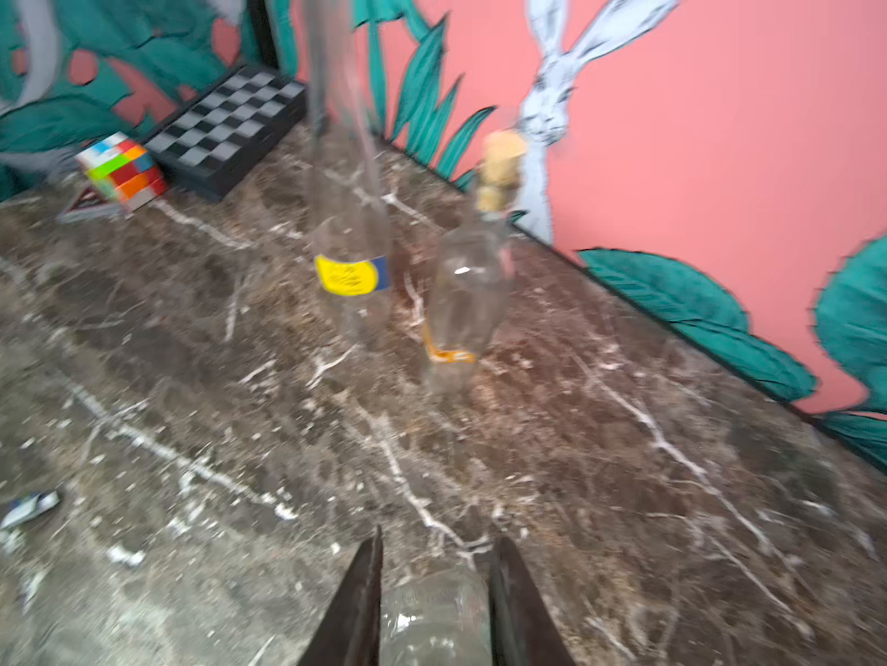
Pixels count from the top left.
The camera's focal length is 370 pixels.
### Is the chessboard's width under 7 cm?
No.

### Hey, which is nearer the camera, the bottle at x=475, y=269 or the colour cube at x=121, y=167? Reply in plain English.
From the camera's viewpoint, the closer of the bottle at x=475, y=269 and the colour cube at x=121, y=167 is the bottle.

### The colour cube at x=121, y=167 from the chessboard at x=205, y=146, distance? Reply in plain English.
The Euclidean distance from the colour cube at x=121, y=167 to the chessboard at x=205, y=146 measures 10.5 cm.

